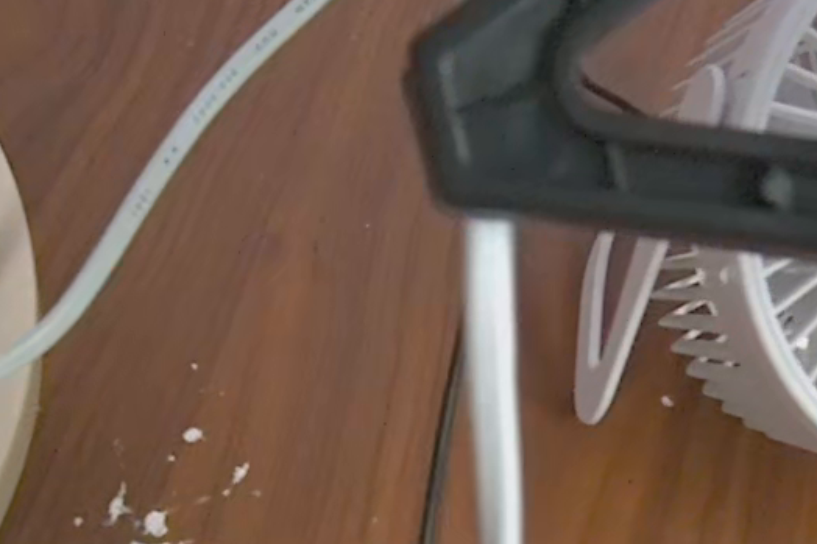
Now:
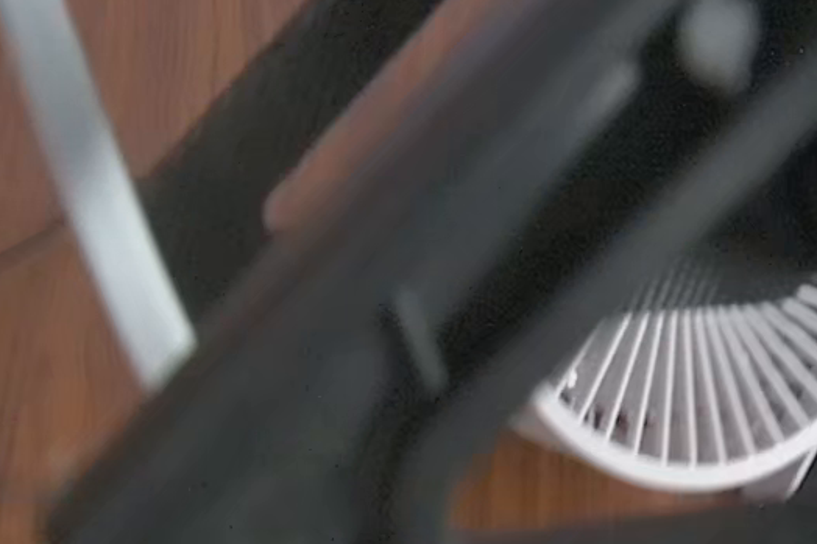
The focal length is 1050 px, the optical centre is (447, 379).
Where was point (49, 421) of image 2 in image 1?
[273, 296]
